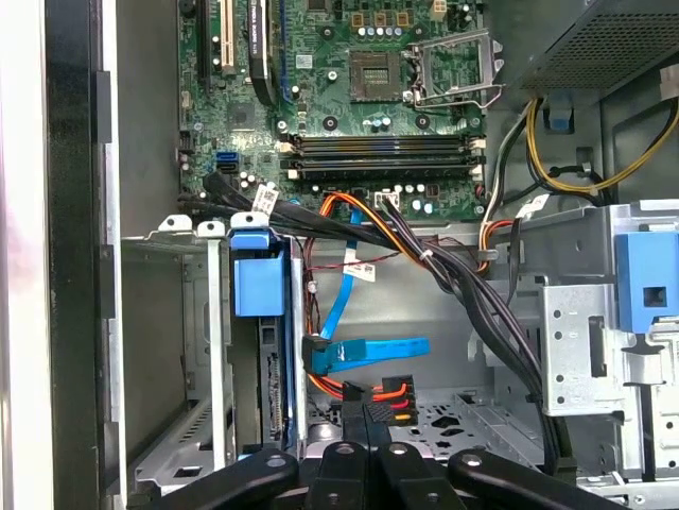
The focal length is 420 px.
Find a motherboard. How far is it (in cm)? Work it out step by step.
Pixel: (312, 98)
Opposite edges: (180, 111), (482, 111)
Size in the image = 482 - 180 = 302 px
Real size: about 24.5 cm
Depth = focal length * real size / size in the image = 420 * 24.5 / 302 = 34.1 cm
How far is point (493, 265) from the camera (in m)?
0.322
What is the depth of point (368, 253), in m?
0.322
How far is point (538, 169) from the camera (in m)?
0.316
